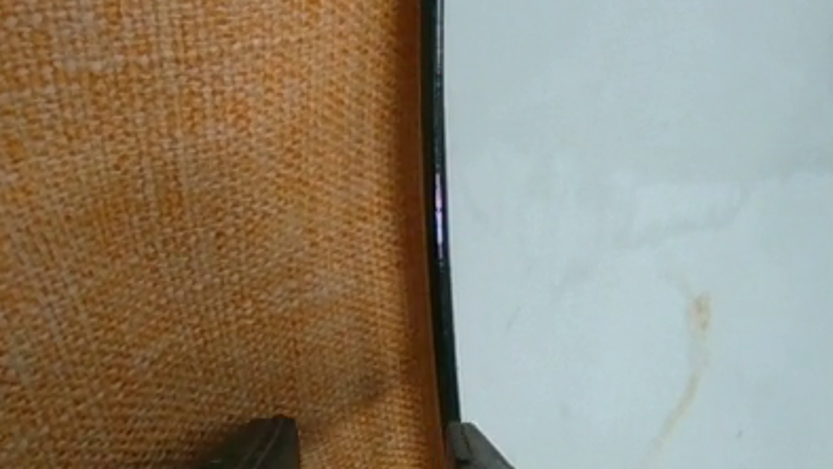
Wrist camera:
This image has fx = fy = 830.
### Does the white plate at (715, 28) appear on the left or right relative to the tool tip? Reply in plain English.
Measured against the claw, the white plate at (715, 28) lies right.

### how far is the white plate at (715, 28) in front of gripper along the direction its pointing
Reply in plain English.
Only counting the approach direction, the white plate at (715, 28) is forward of the fingertip plane by 8.5 centimetres.

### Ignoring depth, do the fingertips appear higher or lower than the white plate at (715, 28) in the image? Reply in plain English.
In the image, the fingertips appear lower than the white plate at (715, 28).

